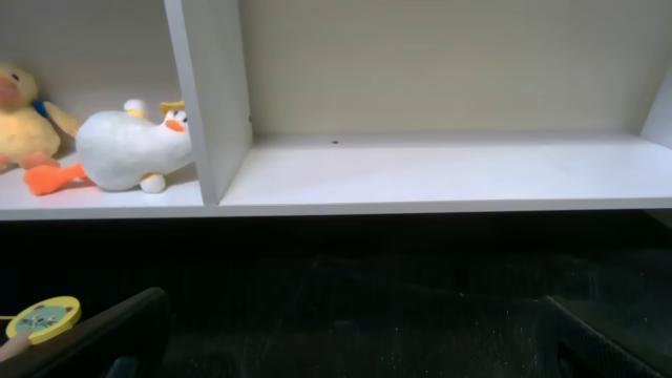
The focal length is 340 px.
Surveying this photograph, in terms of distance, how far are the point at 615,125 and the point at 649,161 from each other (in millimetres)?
125

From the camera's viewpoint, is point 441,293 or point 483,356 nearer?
point 483,356

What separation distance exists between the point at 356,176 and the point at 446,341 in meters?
0.177

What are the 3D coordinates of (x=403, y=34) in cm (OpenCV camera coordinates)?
(8.8, -20.0, 43.4)

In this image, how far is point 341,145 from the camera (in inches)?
17.79

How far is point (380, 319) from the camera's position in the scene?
30.5 cm

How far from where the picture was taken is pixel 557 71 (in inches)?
18.25

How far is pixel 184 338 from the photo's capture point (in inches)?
11.45

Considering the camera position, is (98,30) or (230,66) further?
(98,30)

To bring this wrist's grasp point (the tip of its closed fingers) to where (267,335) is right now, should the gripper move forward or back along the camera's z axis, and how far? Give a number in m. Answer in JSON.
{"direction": "forward", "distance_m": 0.193}

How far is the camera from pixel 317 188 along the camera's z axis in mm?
343

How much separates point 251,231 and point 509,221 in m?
0.328

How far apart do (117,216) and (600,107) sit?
625mm

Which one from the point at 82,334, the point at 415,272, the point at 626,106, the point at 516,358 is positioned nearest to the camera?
the point at 82,334

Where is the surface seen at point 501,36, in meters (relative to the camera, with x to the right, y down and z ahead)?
(0.215, -0.201, 0.440)

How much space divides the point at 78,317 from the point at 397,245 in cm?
32.1

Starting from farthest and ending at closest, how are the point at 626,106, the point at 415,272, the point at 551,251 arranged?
the point at 626,106 → the point at 551,251 → the point at 415,272

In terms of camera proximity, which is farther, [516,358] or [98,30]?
[98,30]

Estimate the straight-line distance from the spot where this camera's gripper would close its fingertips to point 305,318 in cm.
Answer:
22.6

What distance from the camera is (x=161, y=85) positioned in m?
0.431

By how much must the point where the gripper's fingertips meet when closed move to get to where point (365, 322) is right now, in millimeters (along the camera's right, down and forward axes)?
(27, 84, 202)

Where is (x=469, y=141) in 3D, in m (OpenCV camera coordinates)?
(0.184, -0.069, 0.465)

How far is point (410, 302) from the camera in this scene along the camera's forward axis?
0.322 meters

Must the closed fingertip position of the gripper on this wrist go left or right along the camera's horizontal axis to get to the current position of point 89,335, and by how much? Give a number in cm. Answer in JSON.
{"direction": "left", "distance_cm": 5.2}

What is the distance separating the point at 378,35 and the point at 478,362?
0.376 metres

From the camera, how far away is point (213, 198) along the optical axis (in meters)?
0.310

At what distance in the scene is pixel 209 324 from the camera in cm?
30.3
